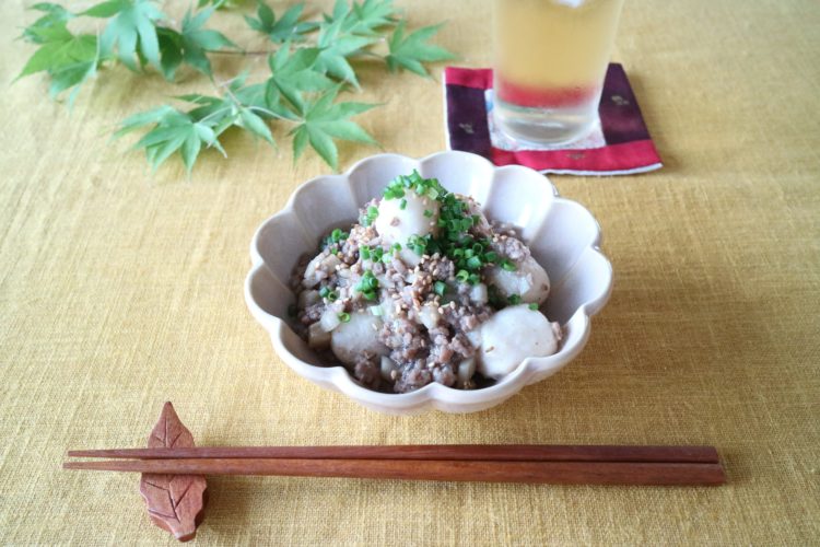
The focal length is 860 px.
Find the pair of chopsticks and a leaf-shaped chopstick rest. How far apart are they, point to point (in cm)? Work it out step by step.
Pair of chopsticks: at (430, 461), depth ~ 29.3 cm
Leaf-shaped chopstick rest: at (173, 489), depth ~ 29.6 cm
Difference across the image ~ 8.9 cm
Depth difference = 29.6 - 29.3 = 0.3 cm
Distance = sqrt(difference across the image**2 + depth difference**2) = sqrt(8.9**2 + 0.3**2) = 8.9 cm
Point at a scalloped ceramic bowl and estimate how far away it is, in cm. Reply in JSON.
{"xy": [501, 201], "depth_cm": 34.4}
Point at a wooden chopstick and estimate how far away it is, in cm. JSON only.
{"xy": [435, 469], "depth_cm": 29.1}
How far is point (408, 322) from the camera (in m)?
0.295
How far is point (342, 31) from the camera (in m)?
0.473
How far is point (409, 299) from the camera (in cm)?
29.7
